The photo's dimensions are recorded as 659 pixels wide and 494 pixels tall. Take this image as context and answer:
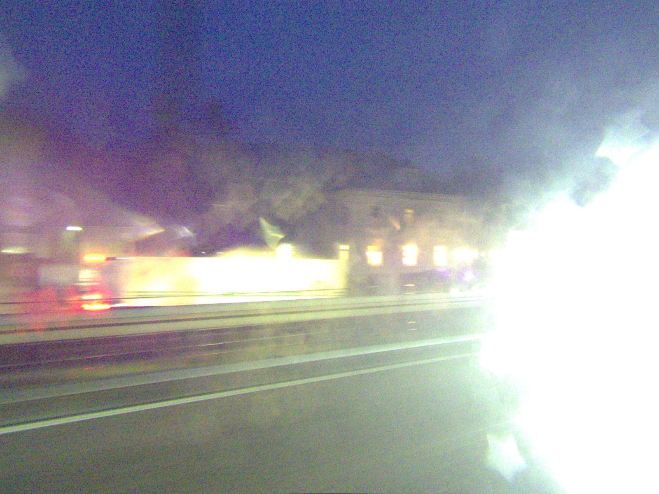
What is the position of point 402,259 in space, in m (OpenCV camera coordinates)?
(7.91, 1.35, 43.59)

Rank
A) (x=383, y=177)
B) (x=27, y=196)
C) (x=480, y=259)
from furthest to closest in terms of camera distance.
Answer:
1. (x=480, y=259)
2. (x=383, y=177)
3. (x=27, y=196)

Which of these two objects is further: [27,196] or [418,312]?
[27,196]

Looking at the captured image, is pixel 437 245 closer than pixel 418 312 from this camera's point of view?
No

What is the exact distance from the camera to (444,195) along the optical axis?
45851 millimetres

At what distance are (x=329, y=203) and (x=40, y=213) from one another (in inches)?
1043

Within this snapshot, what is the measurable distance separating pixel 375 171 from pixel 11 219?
32.0 metres

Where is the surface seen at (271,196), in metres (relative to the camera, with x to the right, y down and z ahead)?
(-3.68, -3.10, 26.06)

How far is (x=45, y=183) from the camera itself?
6624 centimetres

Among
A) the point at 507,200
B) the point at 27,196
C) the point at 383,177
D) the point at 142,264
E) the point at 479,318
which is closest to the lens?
the point at 479,318

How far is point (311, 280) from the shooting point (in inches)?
1050

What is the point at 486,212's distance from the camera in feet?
169

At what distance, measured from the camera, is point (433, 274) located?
136 feet

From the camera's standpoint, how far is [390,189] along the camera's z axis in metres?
42.0

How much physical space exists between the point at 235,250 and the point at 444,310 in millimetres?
20046

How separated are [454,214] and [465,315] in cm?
4028

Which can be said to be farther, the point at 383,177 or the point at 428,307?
the point at 383,177

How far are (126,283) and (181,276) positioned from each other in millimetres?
17388

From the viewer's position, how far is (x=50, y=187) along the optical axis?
66.6 meters

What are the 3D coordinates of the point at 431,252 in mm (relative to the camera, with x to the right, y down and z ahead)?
(11552, 665, 45371)

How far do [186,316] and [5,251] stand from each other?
2467cm

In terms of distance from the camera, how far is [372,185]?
41622 mm

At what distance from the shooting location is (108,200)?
78.6ft
